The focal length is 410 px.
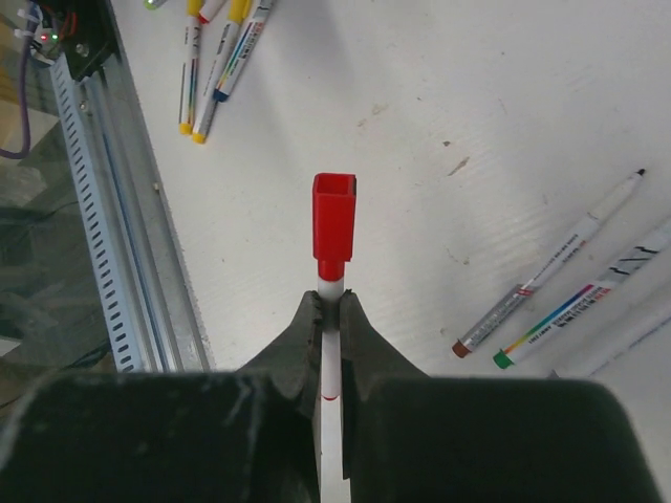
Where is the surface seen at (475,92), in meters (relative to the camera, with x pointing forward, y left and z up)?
(0.238, -0.081, 0.095)

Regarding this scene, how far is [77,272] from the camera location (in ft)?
1.459

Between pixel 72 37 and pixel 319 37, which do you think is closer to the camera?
pixel 319 37

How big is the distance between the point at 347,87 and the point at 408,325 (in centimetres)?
16.5

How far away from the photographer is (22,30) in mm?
483

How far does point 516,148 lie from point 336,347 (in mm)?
165

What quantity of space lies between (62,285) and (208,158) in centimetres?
26.6

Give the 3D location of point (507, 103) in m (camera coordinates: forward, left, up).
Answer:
(0.230, -0.097, 0.086)

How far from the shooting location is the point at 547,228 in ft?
0.715

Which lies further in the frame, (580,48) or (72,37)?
(72,37)

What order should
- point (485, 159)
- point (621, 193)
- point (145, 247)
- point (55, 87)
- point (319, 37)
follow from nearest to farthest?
1. point (621, 193)
2. point (485, 159)
3. point (319, 37)
4. point (145, 247)
5. point (55, 87)

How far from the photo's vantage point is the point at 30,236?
1.627 feet

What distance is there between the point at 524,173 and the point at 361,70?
12.8 cm

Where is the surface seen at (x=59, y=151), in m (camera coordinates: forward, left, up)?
(0.460, 0.317, 0.117)

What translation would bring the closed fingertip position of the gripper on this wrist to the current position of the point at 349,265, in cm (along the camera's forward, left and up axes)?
(12.4, -1.0, 1.0)

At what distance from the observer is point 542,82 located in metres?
0.222

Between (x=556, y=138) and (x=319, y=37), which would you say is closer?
(x=556, y=138)

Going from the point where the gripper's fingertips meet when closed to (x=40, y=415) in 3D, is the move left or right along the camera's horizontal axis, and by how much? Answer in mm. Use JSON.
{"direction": "left", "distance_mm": 23}

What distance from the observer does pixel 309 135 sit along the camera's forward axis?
29.2 centimetres

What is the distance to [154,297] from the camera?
367 mm

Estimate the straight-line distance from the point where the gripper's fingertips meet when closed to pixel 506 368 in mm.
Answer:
130

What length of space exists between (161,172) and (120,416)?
37.1cm

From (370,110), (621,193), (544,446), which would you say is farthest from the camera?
(370,110)

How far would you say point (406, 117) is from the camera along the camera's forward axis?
258 millimetres

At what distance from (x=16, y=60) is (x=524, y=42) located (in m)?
0.602

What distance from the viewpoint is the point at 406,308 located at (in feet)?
0.834

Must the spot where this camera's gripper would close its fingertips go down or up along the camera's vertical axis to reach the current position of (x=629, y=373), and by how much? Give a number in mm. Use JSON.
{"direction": "down", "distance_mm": 41}
